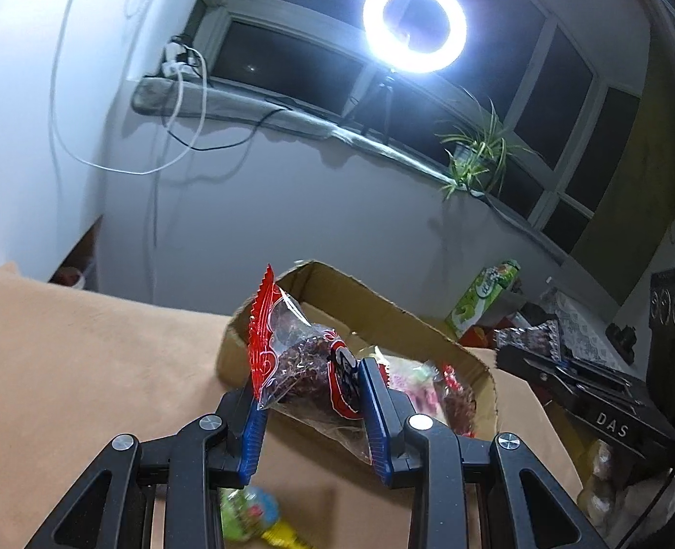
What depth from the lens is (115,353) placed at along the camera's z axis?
20.0 cm

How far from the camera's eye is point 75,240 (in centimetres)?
42.2

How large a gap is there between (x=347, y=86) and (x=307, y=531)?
1.483 metres

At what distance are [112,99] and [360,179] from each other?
1.878ft

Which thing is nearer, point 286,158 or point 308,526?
point 308,526

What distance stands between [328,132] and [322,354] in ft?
1.858

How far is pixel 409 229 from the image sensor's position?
2.528ft

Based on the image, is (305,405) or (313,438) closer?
(305,405)

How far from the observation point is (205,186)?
22.86 inches

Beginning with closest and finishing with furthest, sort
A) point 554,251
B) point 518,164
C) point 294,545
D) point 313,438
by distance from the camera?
point 294,545, point 313,438, point 554,251, point 518,164

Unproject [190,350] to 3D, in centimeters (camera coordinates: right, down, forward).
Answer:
(-13.4, 6.9, 24.4)

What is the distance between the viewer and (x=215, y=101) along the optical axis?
48.0cm

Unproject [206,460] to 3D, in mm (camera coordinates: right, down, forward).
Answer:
(-31, 45, 57)

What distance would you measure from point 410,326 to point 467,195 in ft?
1.861

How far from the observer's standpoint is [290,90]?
1.158 m

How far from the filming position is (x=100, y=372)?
0.178 meters

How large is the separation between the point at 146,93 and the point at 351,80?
103.4cm

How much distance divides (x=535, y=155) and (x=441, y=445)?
6.988 feet

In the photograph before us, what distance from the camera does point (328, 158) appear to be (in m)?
0.616

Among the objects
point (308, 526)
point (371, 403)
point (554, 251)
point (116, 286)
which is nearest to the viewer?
point (371, 403)

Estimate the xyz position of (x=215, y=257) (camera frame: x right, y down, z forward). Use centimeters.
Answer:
(-29.4, -4.4, 68.0)

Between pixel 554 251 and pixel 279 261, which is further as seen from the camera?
pixel 554 251

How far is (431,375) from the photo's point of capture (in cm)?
29.7
